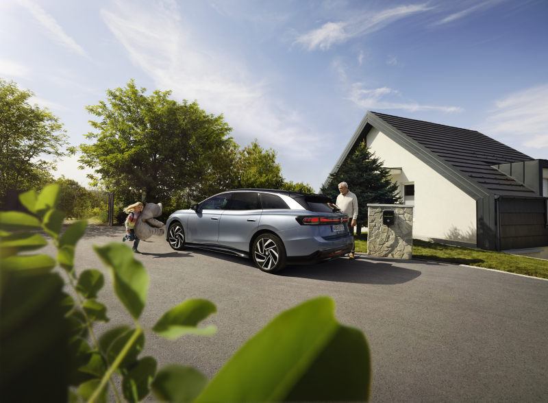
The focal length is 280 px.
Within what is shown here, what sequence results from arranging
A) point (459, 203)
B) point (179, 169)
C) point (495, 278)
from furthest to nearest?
point (179, 169) > point (459, 203) > point (495, 278)

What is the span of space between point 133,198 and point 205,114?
8805 mm

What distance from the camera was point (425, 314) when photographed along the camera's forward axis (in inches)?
152

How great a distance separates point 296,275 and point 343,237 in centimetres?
135

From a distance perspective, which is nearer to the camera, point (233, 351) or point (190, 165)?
point (233, 351)

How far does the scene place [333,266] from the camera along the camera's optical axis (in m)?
6.71

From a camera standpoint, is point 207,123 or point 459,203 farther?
point 207,123

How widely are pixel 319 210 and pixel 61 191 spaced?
19.1 feet

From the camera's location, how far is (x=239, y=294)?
4.46m

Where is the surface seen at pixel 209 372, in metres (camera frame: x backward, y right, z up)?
(-2.41, -0.54, -1.45)

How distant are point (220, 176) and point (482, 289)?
17.1 meters

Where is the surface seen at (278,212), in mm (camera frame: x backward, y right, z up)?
(-6062, 95, -226)

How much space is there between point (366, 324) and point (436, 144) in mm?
12239

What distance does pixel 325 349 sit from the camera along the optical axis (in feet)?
0.67

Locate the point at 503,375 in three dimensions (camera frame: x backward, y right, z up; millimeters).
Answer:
(-2551, 2058, -1555)

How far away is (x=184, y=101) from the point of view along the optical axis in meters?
21.8

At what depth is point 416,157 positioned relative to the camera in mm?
12773

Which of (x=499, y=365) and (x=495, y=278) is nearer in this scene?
(x=499, y=365)

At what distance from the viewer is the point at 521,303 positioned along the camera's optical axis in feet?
14.6

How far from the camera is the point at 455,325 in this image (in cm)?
353

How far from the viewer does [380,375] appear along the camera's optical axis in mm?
2496

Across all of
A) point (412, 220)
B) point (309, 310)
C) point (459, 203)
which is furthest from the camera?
point (459, 203)

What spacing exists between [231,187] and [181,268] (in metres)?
13.4
